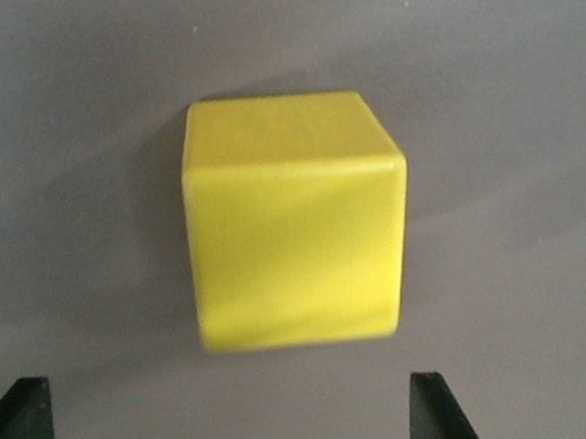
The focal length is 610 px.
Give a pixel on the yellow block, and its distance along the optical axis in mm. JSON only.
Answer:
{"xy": [293, 219], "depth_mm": 145}

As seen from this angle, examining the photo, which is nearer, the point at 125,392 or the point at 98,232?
the point at 98,232

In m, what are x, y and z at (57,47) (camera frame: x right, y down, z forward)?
(-0.066, -0.048, 0.163)

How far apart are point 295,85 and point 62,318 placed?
0.365 feet

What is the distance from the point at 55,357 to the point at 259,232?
4.38 inches

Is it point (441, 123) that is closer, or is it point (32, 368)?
point (441, 123)

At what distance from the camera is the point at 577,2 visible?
0.576 ft

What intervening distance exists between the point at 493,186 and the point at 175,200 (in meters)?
0.104

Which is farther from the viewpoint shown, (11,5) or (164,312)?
(164,312)

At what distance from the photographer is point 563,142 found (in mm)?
198

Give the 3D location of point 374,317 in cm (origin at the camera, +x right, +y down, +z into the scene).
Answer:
(2.1, 2.5, 16.0)

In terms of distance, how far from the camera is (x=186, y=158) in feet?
0.481

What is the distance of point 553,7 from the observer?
0.175m

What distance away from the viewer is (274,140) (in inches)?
5.96

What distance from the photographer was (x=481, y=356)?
9.39 inches

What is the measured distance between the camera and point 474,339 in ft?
0.767

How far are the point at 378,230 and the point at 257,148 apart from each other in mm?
35

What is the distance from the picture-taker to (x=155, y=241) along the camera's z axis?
197 millimetres
